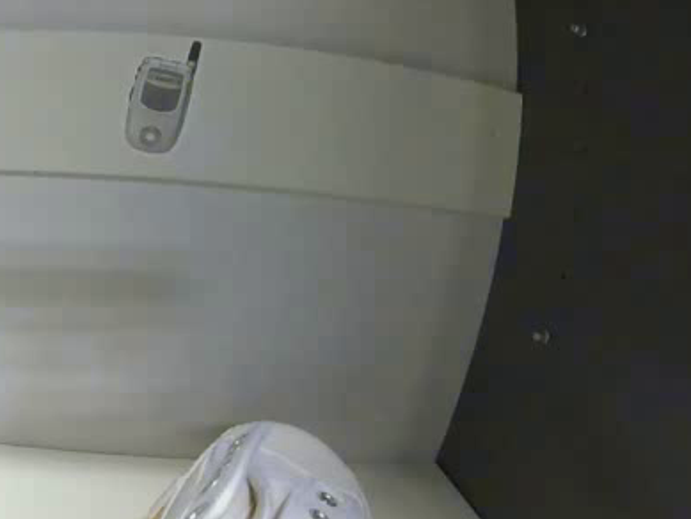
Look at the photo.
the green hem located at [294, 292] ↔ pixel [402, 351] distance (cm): no green hem visible
pixel [31, 119] distance to camera (cm): 22
small flip phone position in the image: [162, 100]
